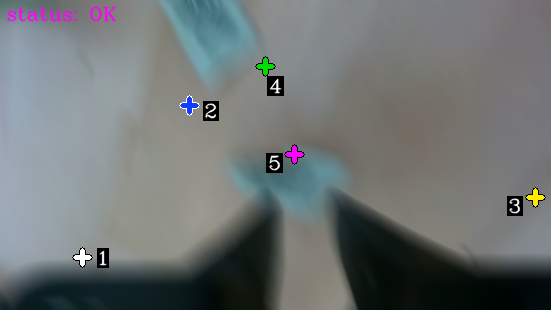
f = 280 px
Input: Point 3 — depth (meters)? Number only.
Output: 0.123
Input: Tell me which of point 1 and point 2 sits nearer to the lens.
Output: point 2
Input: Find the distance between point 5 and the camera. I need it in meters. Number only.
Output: 0.143
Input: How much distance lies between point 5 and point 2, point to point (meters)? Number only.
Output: 0.063
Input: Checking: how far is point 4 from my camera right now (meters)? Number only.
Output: 0.136
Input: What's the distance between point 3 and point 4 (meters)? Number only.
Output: 0.136
